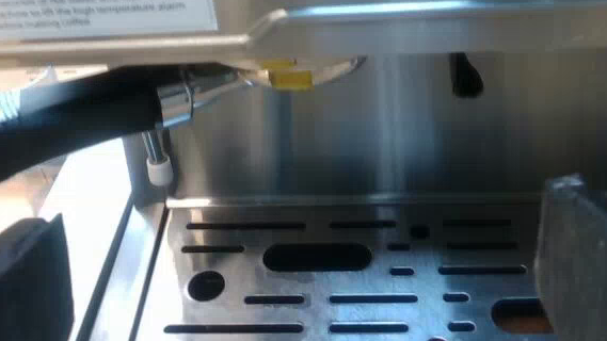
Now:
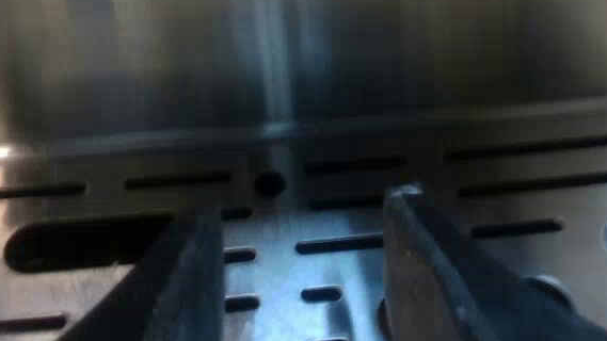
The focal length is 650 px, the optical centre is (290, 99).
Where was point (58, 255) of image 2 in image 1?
[292, 263]
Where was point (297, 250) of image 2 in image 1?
[439, 272]
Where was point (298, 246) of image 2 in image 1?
[440, 269]
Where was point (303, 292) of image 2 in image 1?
[444, 295]
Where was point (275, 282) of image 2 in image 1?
[427, 289]
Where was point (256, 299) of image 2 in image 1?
[415, 297]
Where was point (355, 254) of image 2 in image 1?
[478, 276]
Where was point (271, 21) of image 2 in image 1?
[426, 128]
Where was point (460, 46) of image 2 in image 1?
[548, 149]
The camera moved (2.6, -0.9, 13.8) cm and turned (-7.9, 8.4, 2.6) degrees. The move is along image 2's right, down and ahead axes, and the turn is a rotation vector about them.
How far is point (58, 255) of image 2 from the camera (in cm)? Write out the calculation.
Match in image 1: (292, 263)
Lens distortion: small
With the camera's turn undone = (292, 263) rotated by (7.9, -8.4, -2.6) degrees = (202, 173)
Shift in x = 202 - 58 = 144 px
Pixels from centre = 202 - 290 = -88 px
Depth = (focal length × move right - pixels from centre × move ahead) / shift = (650 × 2.6 - (-88) × 13.8) / 144 = (1690 - (-1214.4)) / 144 = 2904.4 / 144 = 20.2 cm
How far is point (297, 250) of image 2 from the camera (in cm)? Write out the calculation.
Match in image 1: (439, 272)
Lens distortion: small
With the camera's turn undone = (439, 272) rotated by (7.9, -8.4, -2.6) degrees = (344, 172)
Shift in y = 172 - 250 = -78 px
Pixels from centre = 172 - 99 = 73 px
Depth = (focal length × move down - pixels from centre × move ahead) / shift = (650 × (-0.9) - 73 × 13.8) / (-78) = (-585 - 1007.4) / (-78) = -1592.4 / (-78) = 20.4 cm
